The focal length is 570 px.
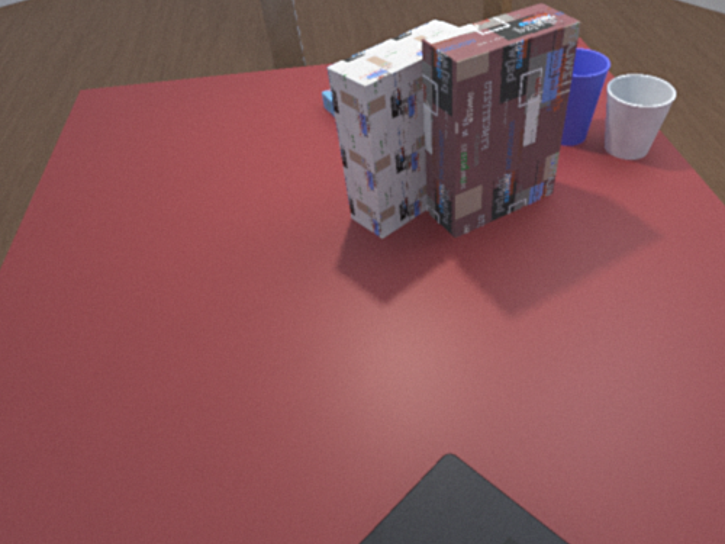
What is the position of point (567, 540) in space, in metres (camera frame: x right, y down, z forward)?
(0.167, 0.220, 0.440)

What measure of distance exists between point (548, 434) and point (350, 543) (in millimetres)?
203

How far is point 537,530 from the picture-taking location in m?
0.438

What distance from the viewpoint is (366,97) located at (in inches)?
23.84

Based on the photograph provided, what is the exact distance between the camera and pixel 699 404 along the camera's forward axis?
0.512m

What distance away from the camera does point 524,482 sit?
48.0 centimetres

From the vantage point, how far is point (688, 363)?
0.546 meters

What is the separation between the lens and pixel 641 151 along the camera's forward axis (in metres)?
0.796

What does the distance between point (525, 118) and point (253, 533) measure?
0.515 meters

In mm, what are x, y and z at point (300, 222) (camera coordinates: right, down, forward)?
(-79, -63, 775)

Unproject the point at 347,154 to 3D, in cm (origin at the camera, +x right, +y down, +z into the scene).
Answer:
(-1.6, -13.7, 69.4)

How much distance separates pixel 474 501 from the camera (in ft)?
1.518

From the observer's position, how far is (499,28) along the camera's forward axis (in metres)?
0.615

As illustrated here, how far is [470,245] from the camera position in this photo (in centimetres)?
70.9
